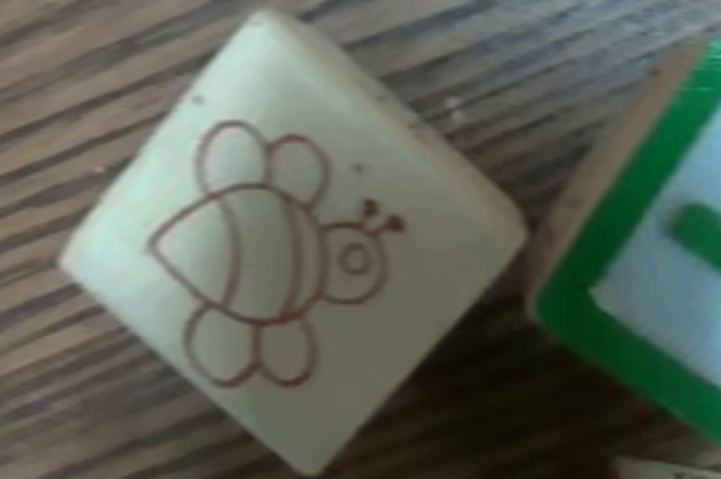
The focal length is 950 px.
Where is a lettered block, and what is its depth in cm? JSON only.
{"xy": [296, 238], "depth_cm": 8.1}
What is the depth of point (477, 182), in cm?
8.6
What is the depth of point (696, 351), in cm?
8.1
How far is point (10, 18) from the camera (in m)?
0.110
